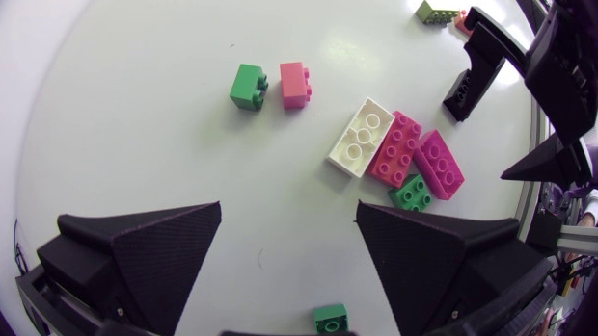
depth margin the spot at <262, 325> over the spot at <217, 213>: 8 centimeters
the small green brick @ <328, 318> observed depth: 17 centimeters
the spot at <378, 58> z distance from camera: 20 centimeters
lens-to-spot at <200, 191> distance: 19 centimeters
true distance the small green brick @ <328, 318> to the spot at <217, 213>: 15 centimeters
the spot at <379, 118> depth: 18 centimeters
